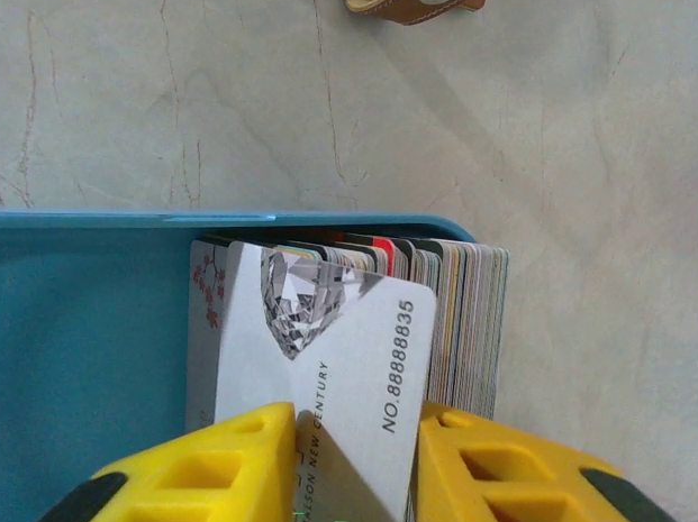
How far away does point (552, 158) sit from the point where this was shot? 22.6 cm
closest to cam between point (398, 55) and point (189, 48)? point (189, 48)
Is it point (371, 476) or point (15, 392) that's farther from the camera? point (15, 392)
Along the viewing direction, how far away is point (307, 56)? 14.9 cm
Point (41, 421) is how far from the camera? 11.6 cm
How far does point (189, 48) sit from point (398, 55)? 7.8 cm
